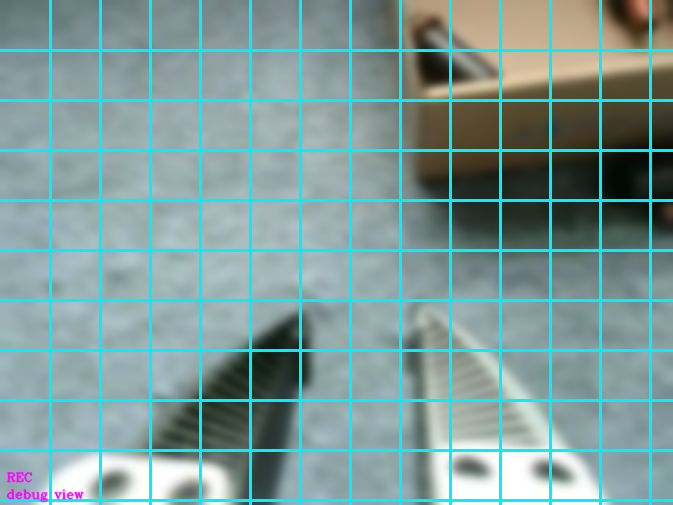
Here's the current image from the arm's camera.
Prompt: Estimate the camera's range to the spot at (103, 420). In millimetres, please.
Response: 171

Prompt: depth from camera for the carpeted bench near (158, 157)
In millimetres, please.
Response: 214

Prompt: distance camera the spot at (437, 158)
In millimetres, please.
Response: 177

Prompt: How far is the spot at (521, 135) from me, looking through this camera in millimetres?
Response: 167

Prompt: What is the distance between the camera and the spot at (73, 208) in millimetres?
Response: 209

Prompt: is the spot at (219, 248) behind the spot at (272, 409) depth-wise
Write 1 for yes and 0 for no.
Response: 1

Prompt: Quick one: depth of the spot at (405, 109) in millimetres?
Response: 201

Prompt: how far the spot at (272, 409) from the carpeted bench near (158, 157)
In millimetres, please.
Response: 153

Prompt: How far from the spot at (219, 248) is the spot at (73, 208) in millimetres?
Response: 72

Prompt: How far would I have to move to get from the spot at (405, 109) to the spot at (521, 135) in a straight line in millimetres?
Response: 52

